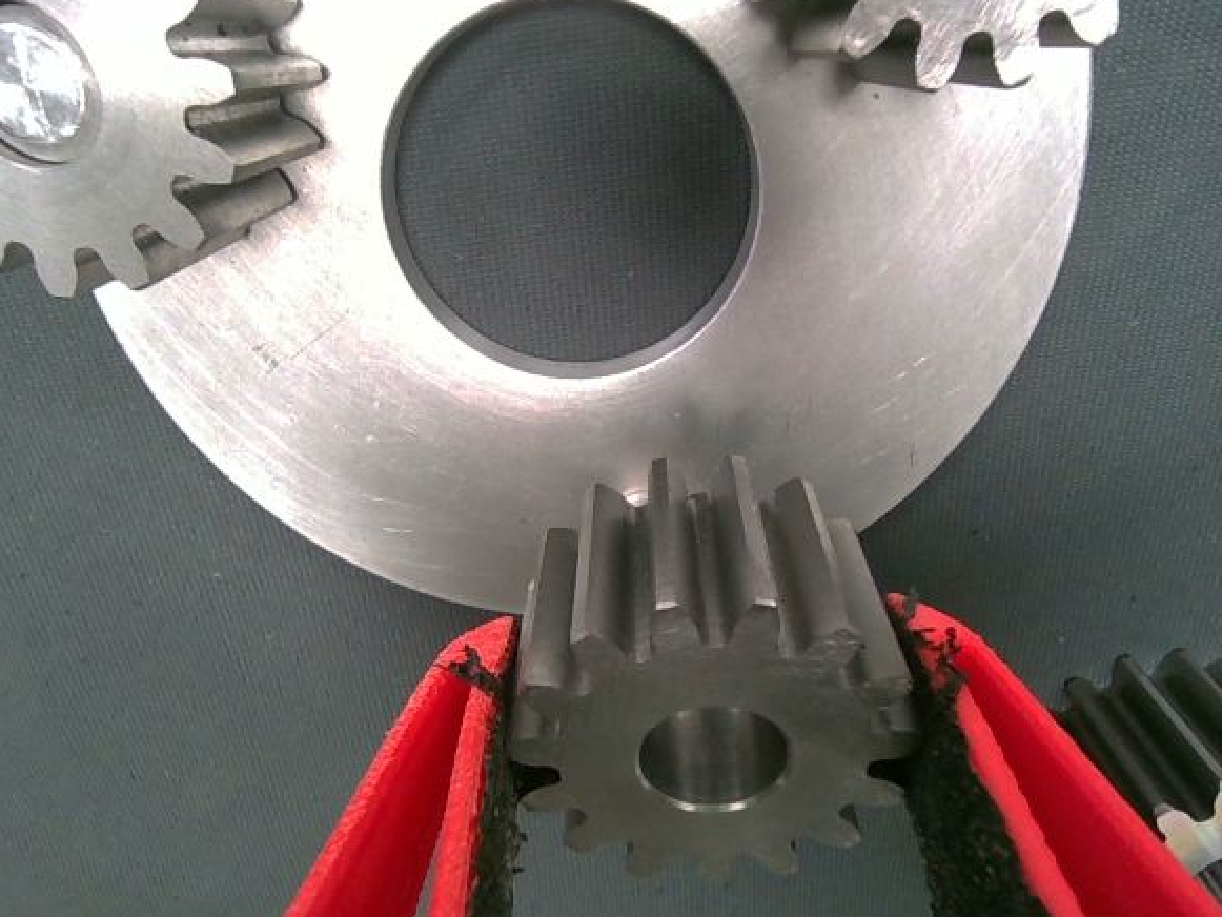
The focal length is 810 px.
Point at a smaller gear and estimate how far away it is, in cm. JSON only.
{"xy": [1191, 741], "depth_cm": 13.6}
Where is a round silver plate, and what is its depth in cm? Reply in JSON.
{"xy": [423, 451], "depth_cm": 12.3}
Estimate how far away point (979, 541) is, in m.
0.141
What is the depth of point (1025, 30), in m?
0.074
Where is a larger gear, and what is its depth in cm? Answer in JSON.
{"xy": [714, 688], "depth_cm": 7.6}
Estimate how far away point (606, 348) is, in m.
0.123
